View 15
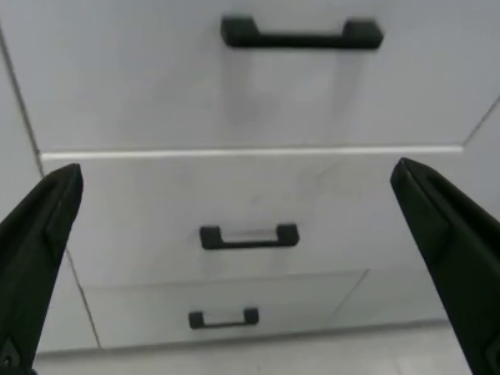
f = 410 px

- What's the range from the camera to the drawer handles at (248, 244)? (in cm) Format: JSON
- {"result_cm": 41.5}
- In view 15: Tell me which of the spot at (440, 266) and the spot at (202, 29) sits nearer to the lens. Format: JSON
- {"result": "spot at (440, 266)"}
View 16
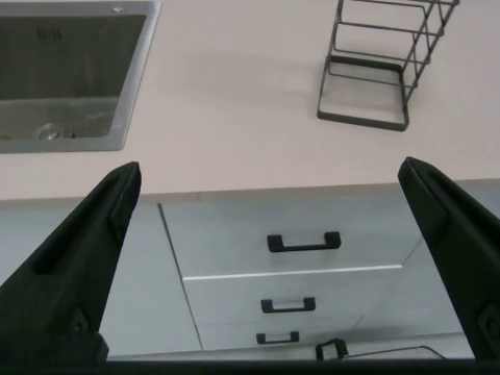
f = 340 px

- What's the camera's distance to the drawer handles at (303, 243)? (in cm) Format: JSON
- {"result_cm": 46.5}
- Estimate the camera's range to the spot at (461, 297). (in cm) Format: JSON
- {"result_cm": 9.3}
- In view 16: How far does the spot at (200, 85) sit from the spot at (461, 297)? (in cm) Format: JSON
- {"result_cm": 43.5}
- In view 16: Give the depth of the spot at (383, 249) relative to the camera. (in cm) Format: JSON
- {"result_cm": 50.6}
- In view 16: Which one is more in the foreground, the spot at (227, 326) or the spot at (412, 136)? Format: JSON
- {"result": "spot at (412, 136)"}
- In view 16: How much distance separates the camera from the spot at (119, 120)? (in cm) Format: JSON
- {"result_cm": 41.6}
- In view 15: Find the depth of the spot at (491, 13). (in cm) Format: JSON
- {"result_cm": 30.3}
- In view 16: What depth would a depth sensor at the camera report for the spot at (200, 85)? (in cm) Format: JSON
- {"result_cm": 47.3}
